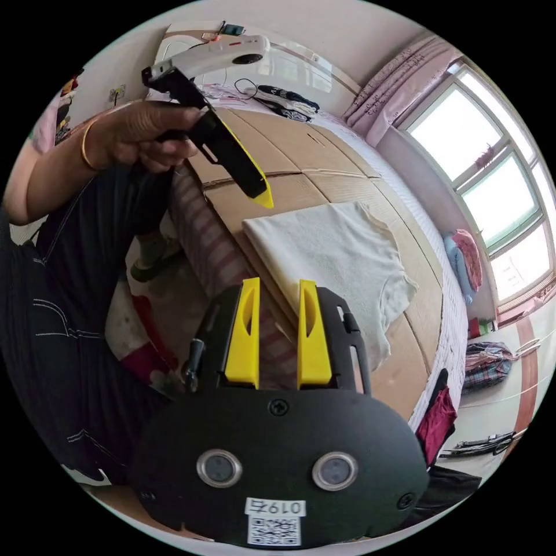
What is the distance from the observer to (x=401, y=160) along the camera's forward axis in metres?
2.280

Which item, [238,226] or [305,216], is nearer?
[238,226]

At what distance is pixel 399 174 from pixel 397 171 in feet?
0.301

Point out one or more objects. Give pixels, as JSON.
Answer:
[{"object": "striped bedsheet", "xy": [449, 342]}]

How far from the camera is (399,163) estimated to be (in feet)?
7.710

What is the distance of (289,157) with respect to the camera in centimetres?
72.5

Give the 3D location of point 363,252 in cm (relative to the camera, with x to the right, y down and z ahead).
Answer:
(33.4, -11.8, 58.7)

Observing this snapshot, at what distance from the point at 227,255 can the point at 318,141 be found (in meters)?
1.392

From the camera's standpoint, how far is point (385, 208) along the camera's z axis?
102.3 centimetres

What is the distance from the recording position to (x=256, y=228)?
437 mm

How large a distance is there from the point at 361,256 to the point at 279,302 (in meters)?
0.381

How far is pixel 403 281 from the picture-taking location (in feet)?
2.221

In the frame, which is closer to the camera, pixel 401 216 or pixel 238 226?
pixel 238 226

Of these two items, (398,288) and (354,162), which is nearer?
(398,288)

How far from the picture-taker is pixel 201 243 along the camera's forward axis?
490 mm

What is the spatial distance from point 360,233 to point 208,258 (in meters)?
0.606

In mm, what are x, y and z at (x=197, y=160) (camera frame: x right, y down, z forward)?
(-319, -479, 488)

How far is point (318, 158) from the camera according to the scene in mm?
873
